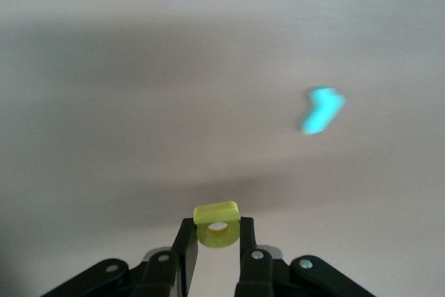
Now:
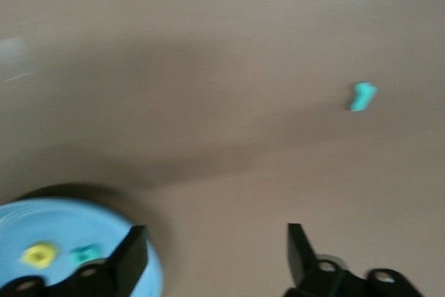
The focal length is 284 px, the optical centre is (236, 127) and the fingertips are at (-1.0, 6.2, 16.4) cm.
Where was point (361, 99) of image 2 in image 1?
[319, 114]
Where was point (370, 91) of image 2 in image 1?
[333, 103]
